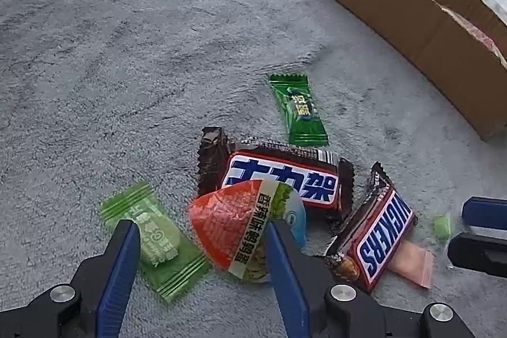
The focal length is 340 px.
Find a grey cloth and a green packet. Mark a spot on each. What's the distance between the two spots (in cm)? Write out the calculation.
Grey cloth: pixel (66, 58), depth ~ 17.8 cm
Green packet: pixel (174, 263), depth ~ 12.9 cm
Difference in the image plane ~ 11.6 cm
Depth difference = 17.8 - 12.9 = 4.9 cm
Total distance = sqrt(difference in the image plane**2 + depth difference**2) = sqrt(11.6**2 + 4.9**2) = 12.6 cm
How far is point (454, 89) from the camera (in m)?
0.23
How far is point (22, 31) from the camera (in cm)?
18.4
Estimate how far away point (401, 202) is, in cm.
14.2
